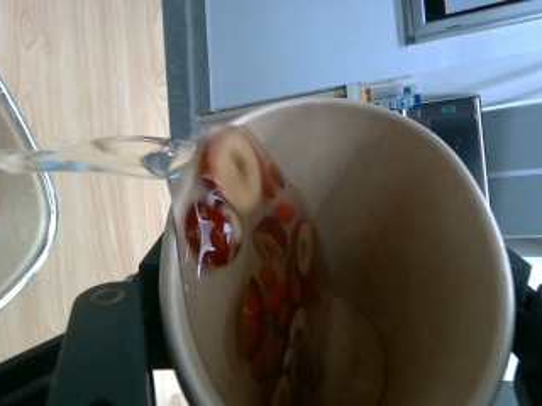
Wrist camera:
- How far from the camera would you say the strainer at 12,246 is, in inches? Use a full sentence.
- The camera sees the strainer at 12,246 at a depth of 6.8in.
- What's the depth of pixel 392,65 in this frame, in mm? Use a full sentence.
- Pixel 392,65 appears at a camera distance of 1358mm.
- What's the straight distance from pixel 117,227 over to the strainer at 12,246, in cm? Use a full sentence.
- A straight line from pixel 117,227 to the strainer at 12,246 would be 22.2cm long.
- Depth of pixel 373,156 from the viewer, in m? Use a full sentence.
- The range from the camera to pixel 373,156 is 0.114m.
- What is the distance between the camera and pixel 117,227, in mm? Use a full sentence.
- Pixel 117,227 has a depth from the camera of 392mm.
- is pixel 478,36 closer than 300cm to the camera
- Yes
